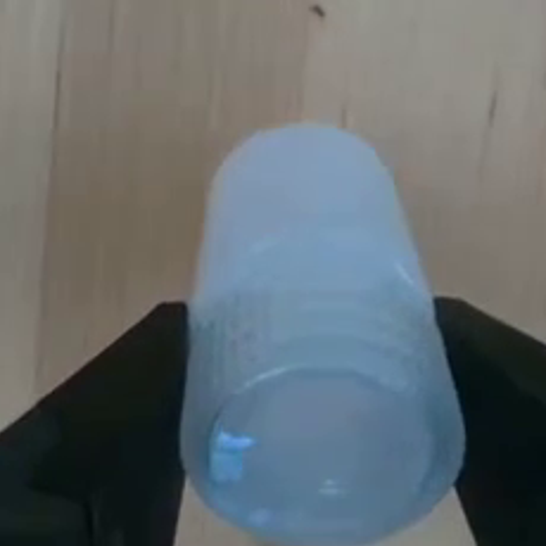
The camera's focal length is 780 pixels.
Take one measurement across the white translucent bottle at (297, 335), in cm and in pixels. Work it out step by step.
Actual size ~ 3.0 cm
Edge pixels: (191, 335), (437, 335)
Apparent size = 437 - 191 = 246 px
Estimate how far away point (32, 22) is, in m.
0.148
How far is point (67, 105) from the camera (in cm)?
15.0
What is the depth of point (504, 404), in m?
0.083
